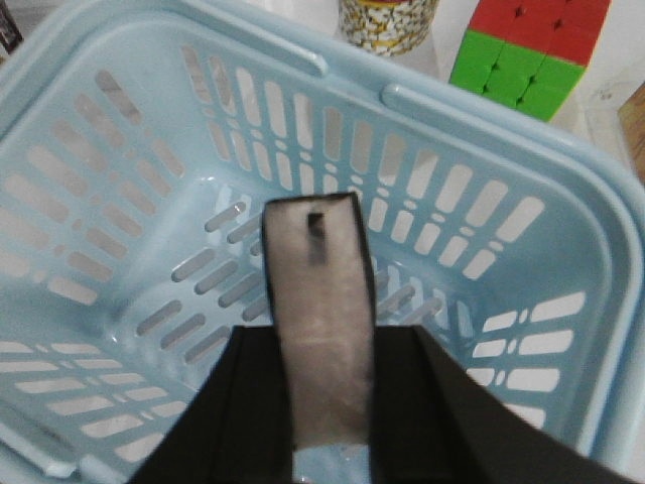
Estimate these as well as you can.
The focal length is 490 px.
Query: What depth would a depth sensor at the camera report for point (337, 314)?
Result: It's about 95 millimeters away.
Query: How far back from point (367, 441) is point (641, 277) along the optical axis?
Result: Point (641, 277) sits 109 millimeters further back.
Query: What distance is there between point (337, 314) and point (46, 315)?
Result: Best guess: 292 millimeters.
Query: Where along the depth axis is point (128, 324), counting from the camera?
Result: About 377 millimeters.
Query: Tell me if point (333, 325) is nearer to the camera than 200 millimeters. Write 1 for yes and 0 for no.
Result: 1
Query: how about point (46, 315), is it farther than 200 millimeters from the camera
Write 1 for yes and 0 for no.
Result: 1
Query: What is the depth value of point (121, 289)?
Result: It's 382 millimeters away.
